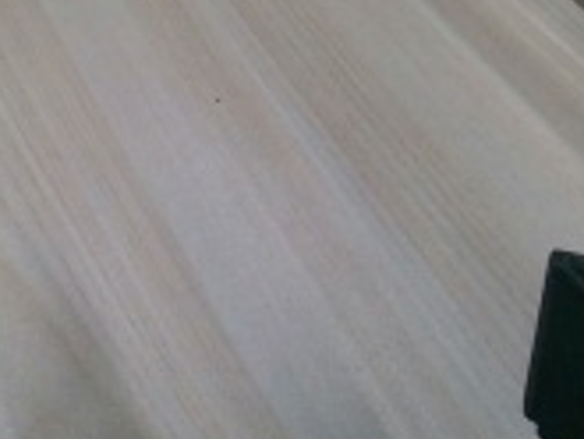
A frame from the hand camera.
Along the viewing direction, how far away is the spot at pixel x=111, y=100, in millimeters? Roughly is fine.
About 165 millimeters.

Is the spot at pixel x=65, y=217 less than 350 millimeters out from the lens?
Yes.

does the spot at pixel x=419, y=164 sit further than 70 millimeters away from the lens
Yes.

